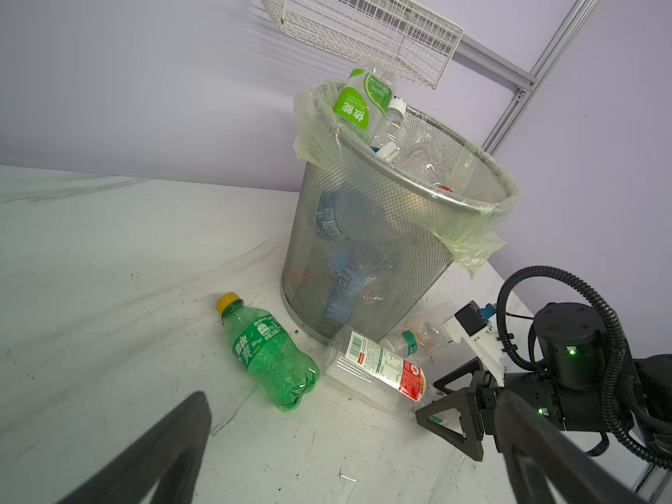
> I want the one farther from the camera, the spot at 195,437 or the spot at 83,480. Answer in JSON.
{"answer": "spot at 83,480"}
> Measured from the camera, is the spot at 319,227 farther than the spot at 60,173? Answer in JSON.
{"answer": false}
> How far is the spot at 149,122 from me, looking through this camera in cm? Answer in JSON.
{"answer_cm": 51}
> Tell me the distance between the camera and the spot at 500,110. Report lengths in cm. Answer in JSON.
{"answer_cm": 76}
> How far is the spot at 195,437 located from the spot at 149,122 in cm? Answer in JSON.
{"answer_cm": 57}
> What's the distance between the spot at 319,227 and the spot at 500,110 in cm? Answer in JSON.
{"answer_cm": 73}
